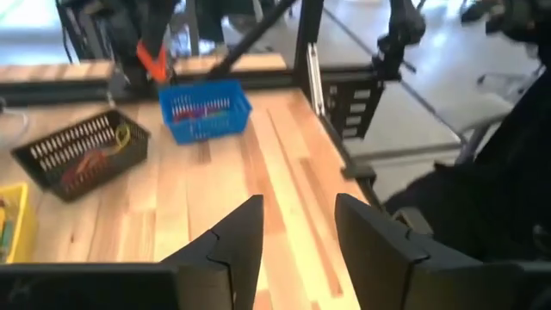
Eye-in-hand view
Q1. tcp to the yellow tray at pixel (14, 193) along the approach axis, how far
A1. roughly 8.3 in

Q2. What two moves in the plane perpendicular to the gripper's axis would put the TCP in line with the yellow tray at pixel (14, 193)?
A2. 13.3 in to the left; 4.1 in down

